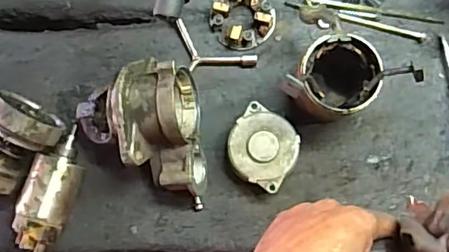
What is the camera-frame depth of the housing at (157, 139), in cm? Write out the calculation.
Edges: (179, 65), (194, 209)
Physical span parallel to the image plane ≈ 15.6 cm
Apparent span = √((194 − 179)² + (209 − 65)²) = 145 px
Focal length ≈ 520 px
Distance from the camera = focal length × physical span / apparent span = 520 × 15.6 / 145 = 55.9 cm
